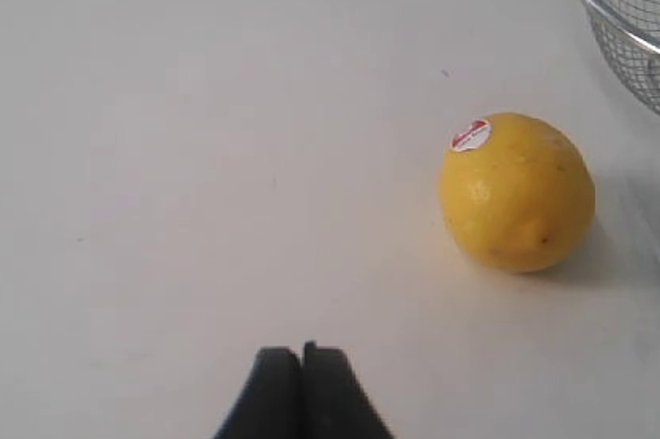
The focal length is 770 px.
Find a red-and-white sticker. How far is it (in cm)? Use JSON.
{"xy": [472, 138], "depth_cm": 28.6}
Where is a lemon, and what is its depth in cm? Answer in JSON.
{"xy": [515, 180], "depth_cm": 26.8}
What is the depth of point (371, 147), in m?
0.359
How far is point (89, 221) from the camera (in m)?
0.325
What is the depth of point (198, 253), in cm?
31.0
